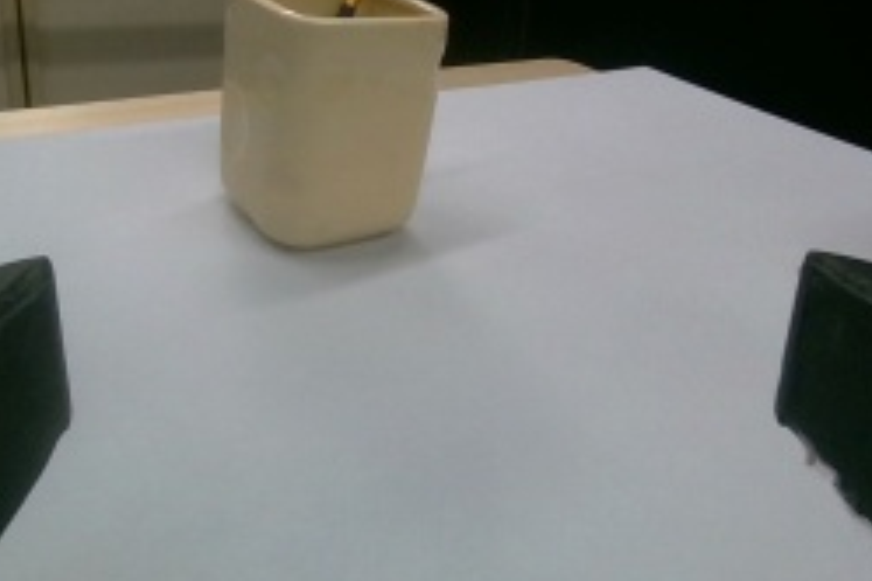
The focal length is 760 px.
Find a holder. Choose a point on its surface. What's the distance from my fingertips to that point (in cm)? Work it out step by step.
Where the fingertips would meet: pixel (417, 277), depth ≈ 11.2 cm
Holder: pixel (334, 110), depth ≈ 31.3 cm
Forward = object depth − fingertip depth = 31.3 − 11.2 = 20.1 cm
Right of the fingertips ≈ -1.5 cm
Down from the fingertips ≈ -5.7 cm
Distance = √(forward² + right² + down²) = √(20.1² + (-1.5)² + (-5.7)²) = 20.9 cm
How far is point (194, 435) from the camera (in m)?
0.242
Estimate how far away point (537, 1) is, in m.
1.539
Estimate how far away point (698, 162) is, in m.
0.514
